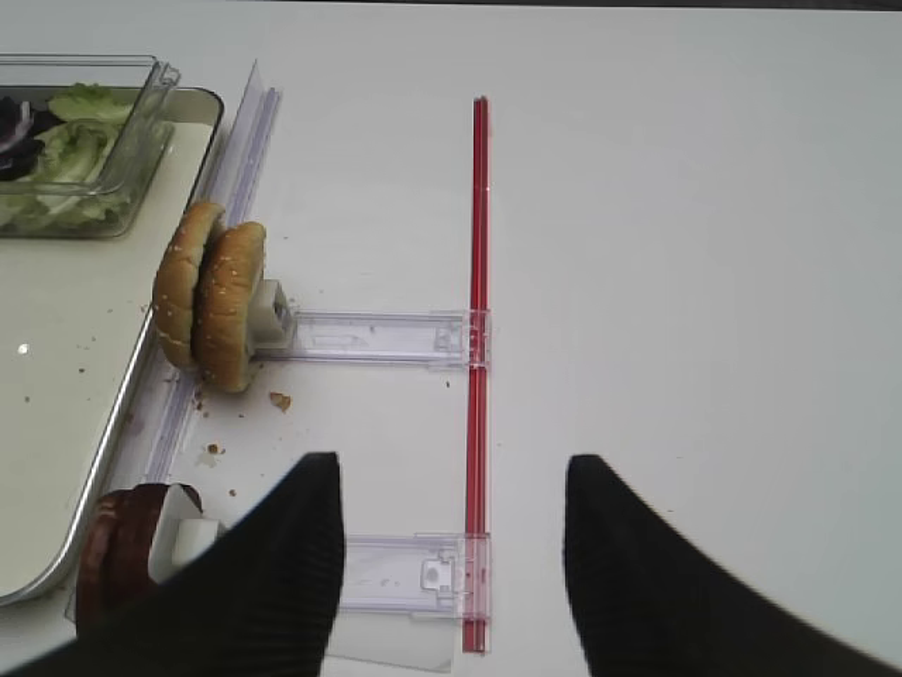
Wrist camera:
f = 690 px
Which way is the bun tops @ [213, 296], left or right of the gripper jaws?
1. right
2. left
2
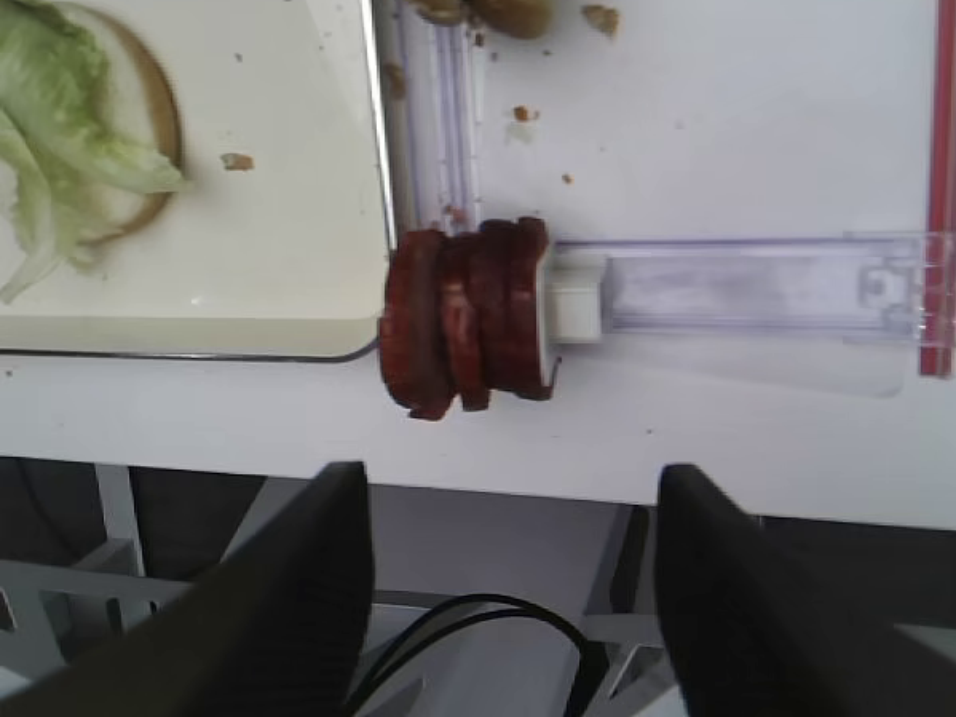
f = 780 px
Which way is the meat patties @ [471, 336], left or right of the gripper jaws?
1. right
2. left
2
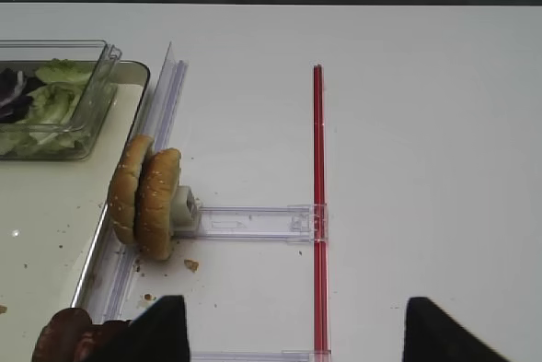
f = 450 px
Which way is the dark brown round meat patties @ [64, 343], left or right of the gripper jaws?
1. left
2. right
1
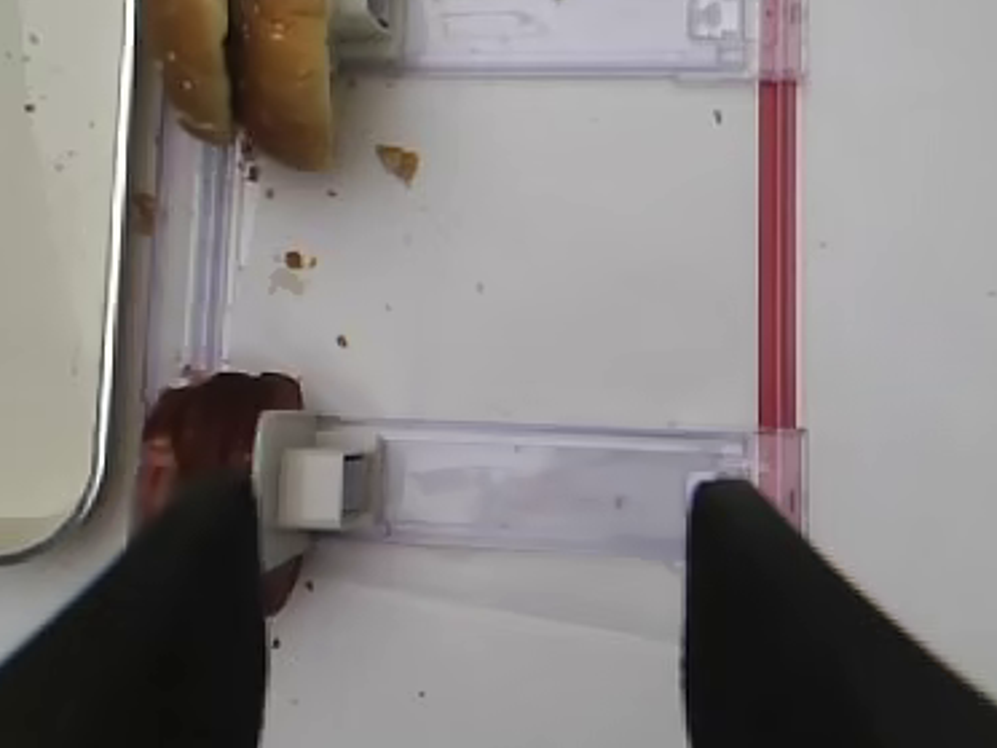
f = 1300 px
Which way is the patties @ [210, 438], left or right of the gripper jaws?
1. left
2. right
1
